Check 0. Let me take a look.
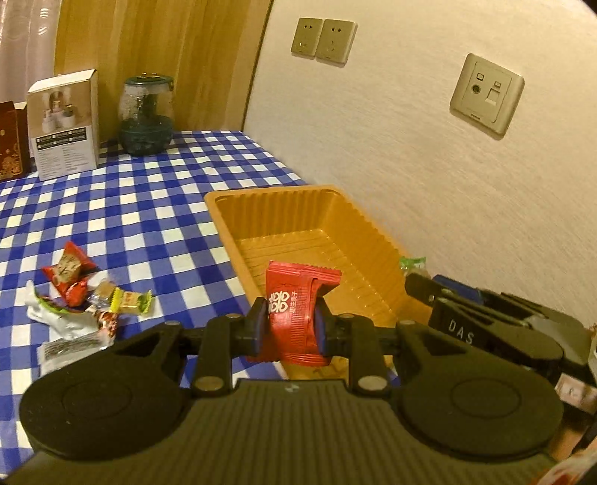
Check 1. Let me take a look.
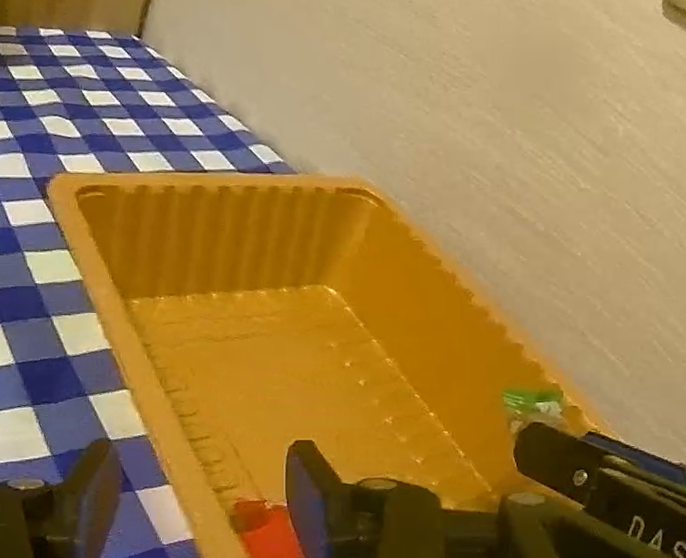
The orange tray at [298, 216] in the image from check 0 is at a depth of 40.9 cm.
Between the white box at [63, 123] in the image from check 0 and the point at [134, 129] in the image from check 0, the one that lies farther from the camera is the point at [134, 129] in the image from check 0.
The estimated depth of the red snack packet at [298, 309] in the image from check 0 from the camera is 14.0 cm.
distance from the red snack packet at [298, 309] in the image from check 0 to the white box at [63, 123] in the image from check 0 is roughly 50.9 cm
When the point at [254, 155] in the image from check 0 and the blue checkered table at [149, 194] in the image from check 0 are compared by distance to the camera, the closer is the blue checkered table at [149, 194] in the image from check 0.
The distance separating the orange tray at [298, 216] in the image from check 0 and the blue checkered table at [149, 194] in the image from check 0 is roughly 24.6 cm.
